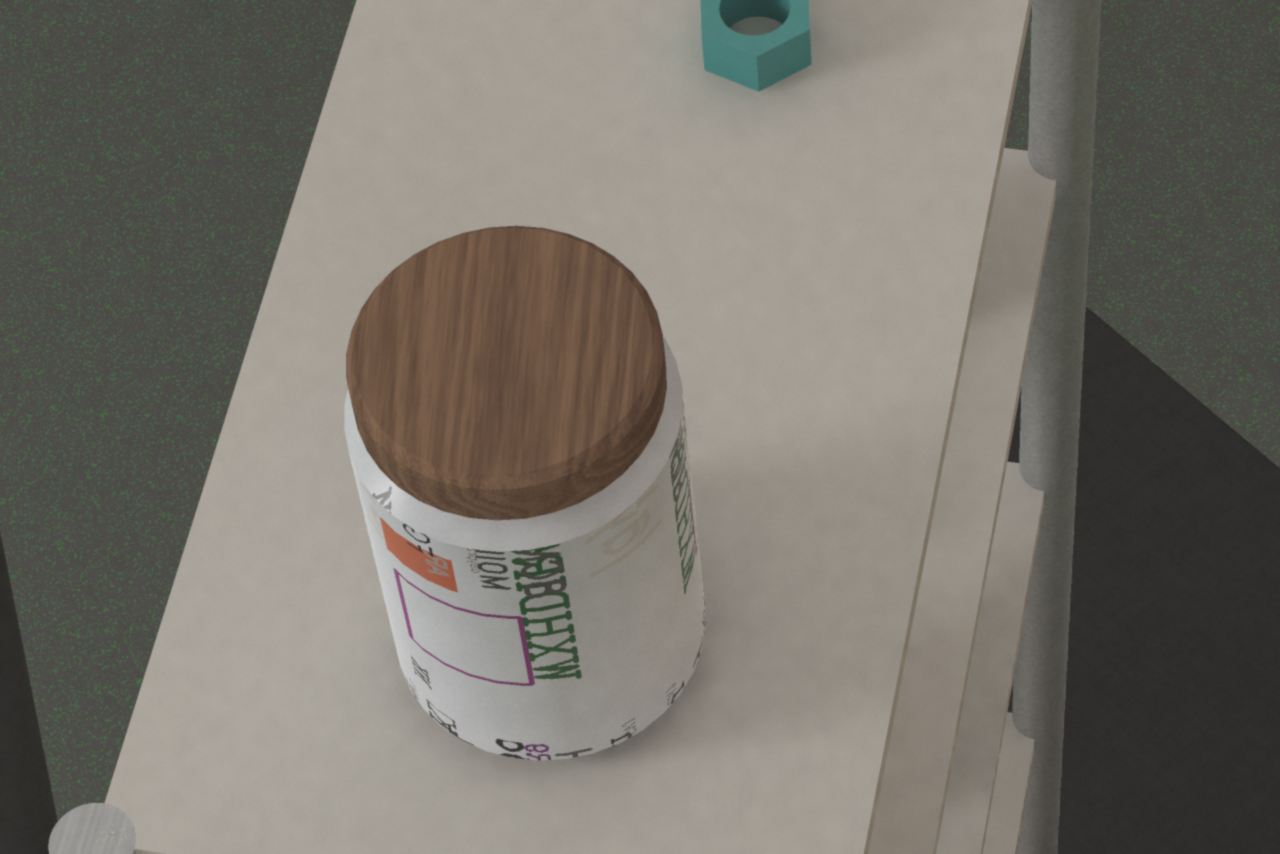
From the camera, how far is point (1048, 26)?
1041 mm
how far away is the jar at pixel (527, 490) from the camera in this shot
725 mm
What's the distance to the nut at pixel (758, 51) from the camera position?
899 mm
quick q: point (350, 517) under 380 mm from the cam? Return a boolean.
False
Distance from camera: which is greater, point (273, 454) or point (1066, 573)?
Point (1066, 573)
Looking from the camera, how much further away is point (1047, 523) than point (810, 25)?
332 mm
